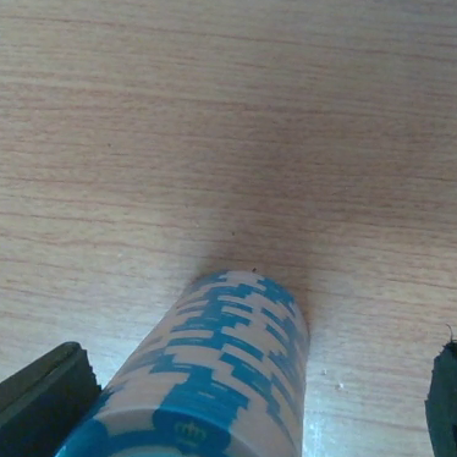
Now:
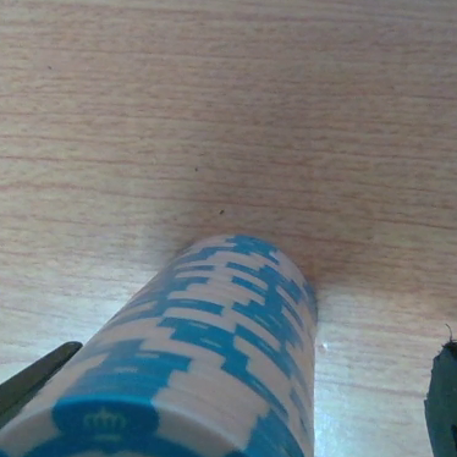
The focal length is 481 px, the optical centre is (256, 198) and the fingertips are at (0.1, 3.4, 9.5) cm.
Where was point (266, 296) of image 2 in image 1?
[288, 349]
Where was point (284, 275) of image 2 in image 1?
[297, 328]
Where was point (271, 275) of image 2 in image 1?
[291, 328]
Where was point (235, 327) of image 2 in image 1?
[271, 376]
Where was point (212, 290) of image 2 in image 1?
[253, 334]
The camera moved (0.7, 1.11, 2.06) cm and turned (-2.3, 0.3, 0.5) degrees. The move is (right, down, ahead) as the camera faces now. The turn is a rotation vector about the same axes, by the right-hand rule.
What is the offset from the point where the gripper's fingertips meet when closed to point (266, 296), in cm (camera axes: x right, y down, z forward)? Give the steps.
Same point in image 1: (288, 349)
Lens distortion: small
Without the rotation = (288, 349) rotated by (2.3, -0.3, -0.5) degrees = (286, 328)
Shift in y = 328 - 296 = 32 px
Pixels from centre = 328 - 198 = 130 px
Depth = (focal length * move down - pixels from centre * move ahead) / shift = (481 * 1.11 - 130 * 2.06) / 32 = (533.91 - 267.8) / 32 = 266.11 / 32 = 8.3 cm
Right of the camera = (x - centre x) * depth / focal length = (266 - 256) * 8.3 / 481 = 0.2 cm
Down from the camera = (y - centre y) * depth / focal length = (296 - 198) * 8.3 / 481 = 1.7 cm
Offset = (right, down, depth) - fingertips = (0.2, 1.7, 8.3) - (0.1, 3.4, 9.5) = (0.1, -1.7, -1.2) cm
Is that point where the fingertips would close? no
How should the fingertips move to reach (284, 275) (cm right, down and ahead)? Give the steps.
Same point in image 1: (297, 328)
Lens distortion: small
Without the rotation = (297, 328) rotated by (2.3, -0.3, -0.5) degrees = (295, 307)
Shift in y = 307 - 275 = 32 px
Pixels from centre = 307 - 198 = 109 px
Depth = (focal length * move down - pixels from centre * move ahead) / shift = (481 * 1.11 - 109 * 2.06) / 32 = (533.91 - 224.54) / 32 = 309.37 / 32 = 9.7 cm
Right of the camera = (x - centre x) * depth / focal length = (284 - 256) * 9.7 / 481 = 0.6 cm
Down from the camera = (y - centre y) * depth / focal length = (275 - 198) * 9.7 / 481 = 1.6 cm
Offset = (right, down, depth) - fingertips = (0.6, 1.6, 9.7) - (0.1, 3.4, 9.5) = (0.5, -1.8, 0.2) cm
Is that point where the fingertips would close? maybe
